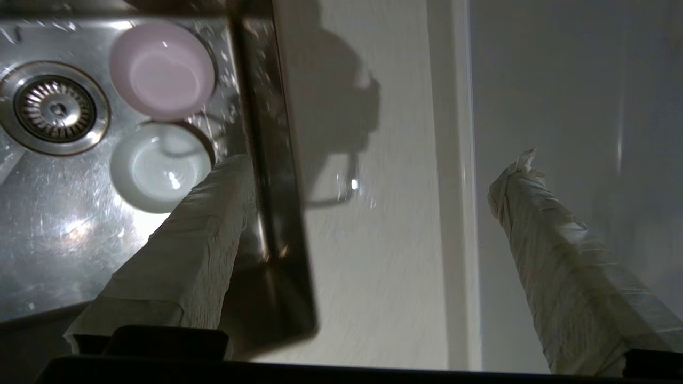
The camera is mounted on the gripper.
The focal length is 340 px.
Find the distance between point <65, 318> and the camera. 47.0 cm.
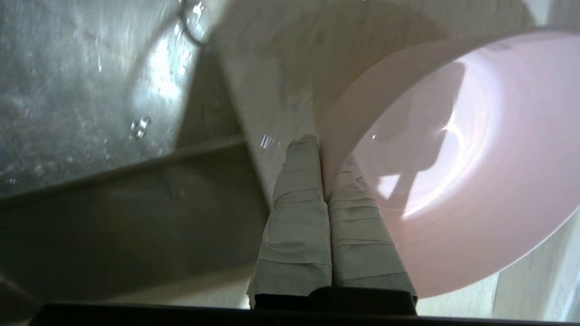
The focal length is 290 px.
Find the distance between point <76, 196> and the camera. 37.2 cm.
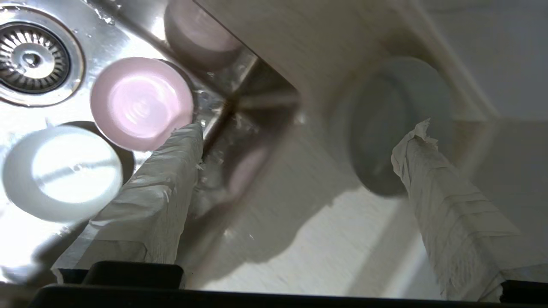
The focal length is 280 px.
Find the distance between point <208, 123> and the camera. 45.2 cm.
